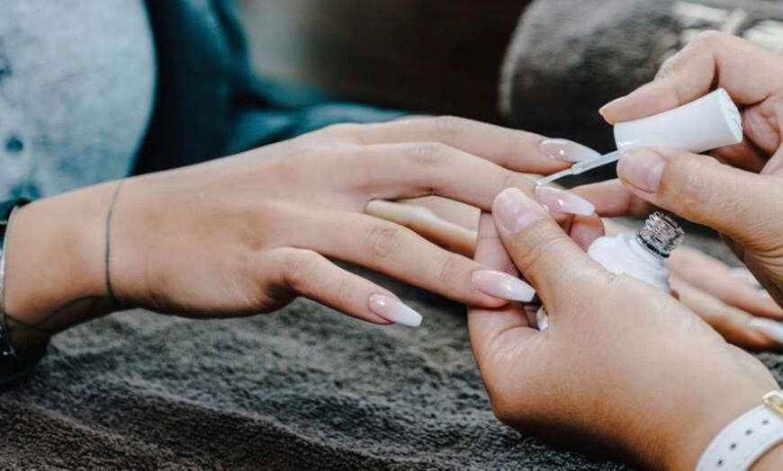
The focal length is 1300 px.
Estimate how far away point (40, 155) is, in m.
0.58
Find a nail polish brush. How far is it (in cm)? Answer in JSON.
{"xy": [672, 131], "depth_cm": 42.1}
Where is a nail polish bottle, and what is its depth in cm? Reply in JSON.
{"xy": [636, 253], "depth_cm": 42.4}
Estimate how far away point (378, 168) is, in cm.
47.1
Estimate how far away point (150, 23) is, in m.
0.62
